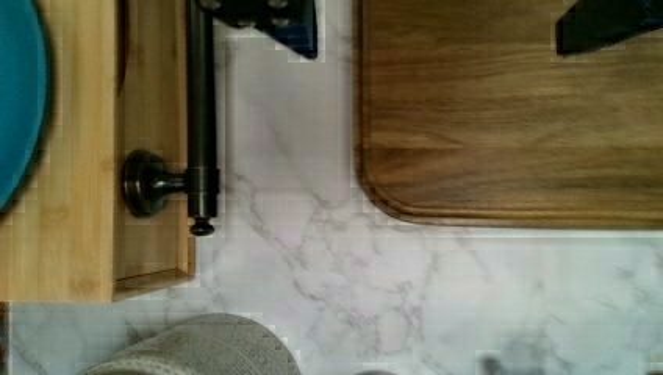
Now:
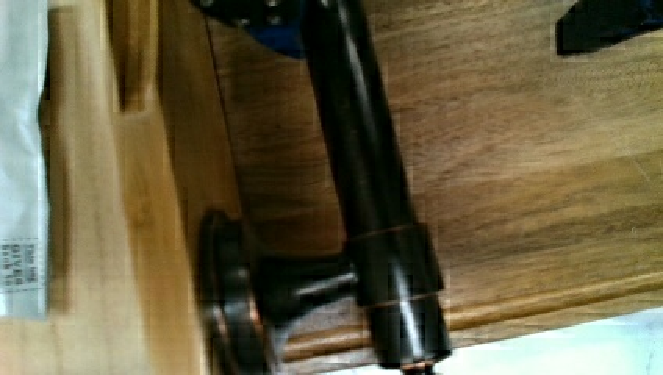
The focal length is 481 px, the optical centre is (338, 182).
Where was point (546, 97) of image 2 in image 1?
[610, 105]
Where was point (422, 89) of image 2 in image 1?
[539, 90]
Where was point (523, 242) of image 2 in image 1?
[576, 182]
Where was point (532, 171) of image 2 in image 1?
[591, 145]
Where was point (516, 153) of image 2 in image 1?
[584, 134]
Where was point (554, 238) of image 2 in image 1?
[594, 183]
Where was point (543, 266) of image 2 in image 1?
[584, 196]
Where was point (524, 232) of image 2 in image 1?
[578, 177]
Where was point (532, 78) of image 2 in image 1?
[604, 93]
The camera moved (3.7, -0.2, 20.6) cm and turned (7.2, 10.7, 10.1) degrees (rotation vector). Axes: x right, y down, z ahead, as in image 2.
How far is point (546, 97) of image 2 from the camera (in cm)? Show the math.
In image 1: (610, 105)
Lens distortion: small
Without the rotation = (610, 105) rotated by (-7.2, -10.7, -10.1) degrees = (488, 135)
Parallax in x = 488 - 546 = -58 px
Pixels from centre = 488 - 338 = 150 px
Depth = (focal length * move right - pixels from centre * move ahead) / parallax = (481 * 3.7 - 150 * 20.6) / (-58) = (1779.7 - 3090) / (-58) = -1310.3 / (-58) = 22.6 cm
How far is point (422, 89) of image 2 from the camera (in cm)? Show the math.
In image 1: (539, 90)
Lens distortion: small
Without the rotation = (539, 90) rotated by (-7.2, -10.7, -10.1) degrees = (425, 131)
Parallax in y = 131 - 89 = 42 px
Pixels from centre = 131 - 182 = -51 px
Depth = (focal length * move down - pixels from centre * move ahead) / parallax = (481 * (-0.2) - (-51) * 20.6) / 42 = (-96.2 - (-1050.6)) / 42 = 954.4 / 42 = 22.7 cm
